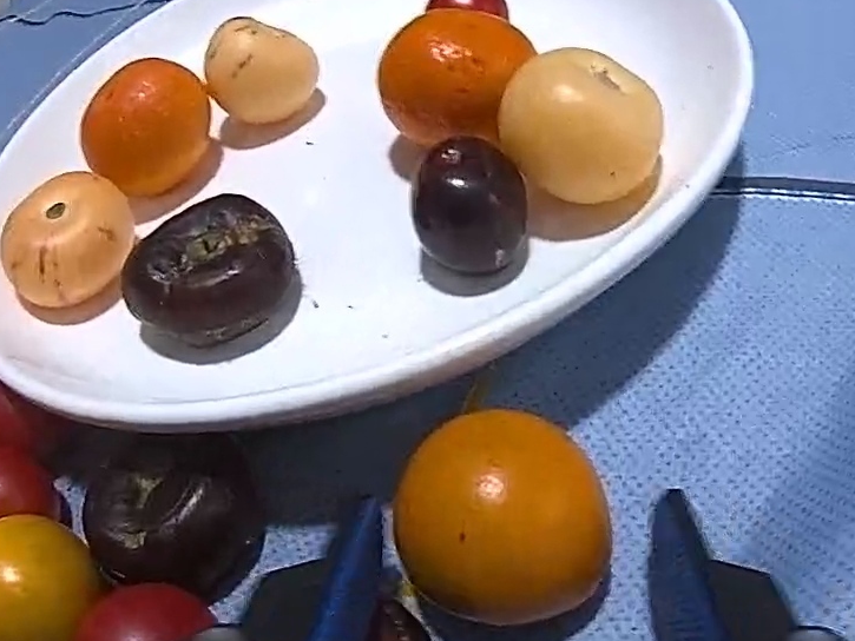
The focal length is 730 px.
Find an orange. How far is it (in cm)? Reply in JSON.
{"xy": [501, 514], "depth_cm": 11.2}
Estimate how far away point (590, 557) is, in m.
0.116
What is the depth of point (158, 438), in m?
0.146
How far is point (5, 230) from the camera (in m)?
0.179
